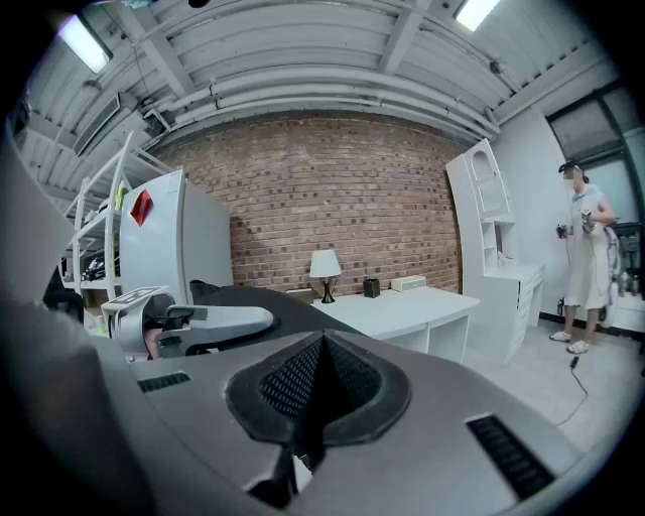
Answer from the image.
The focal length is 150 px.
straight-line distance point <361, 160> to point <260, 251> (m): 1.154
shallower of point <438, 210> and point <205, 175>: point <205, 175>
depth of point <406, 285> (m): 1.054
point <377, 215> distance from viewpoint (m): 1.206
